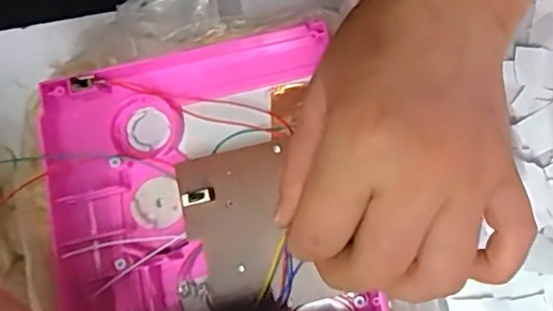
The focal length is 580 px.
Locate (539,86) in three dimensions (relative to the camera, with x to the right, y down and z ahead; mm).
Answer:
(138, -35, 282)

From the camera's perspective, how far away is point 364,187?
200 mm

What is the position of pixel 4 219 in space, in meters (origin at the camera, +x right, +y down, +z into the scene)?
(-0.127, 0.029, 0.331)

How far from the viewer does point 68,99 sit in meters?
0.299

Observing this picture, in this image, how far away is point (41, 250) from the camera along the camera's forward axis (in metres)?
0.287

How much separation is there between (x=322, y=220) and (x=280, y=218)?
1.75 inches

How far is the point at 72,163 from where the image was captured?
295 millimetres

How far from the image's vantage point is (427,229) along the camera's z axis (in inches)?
7.96

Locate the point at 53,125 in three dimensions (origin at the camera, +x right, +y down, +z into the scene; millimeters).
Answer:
(-97, -15, 299)

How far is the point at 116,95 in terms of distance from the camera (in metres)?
0.295

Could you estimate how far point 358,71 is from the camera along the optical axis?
0.668 ft

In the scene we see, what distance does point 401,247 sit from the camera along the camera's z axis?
0.205m

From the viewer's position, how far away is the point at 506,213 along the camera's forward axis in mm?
208

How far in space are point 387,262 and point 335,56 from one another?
0.078 metres
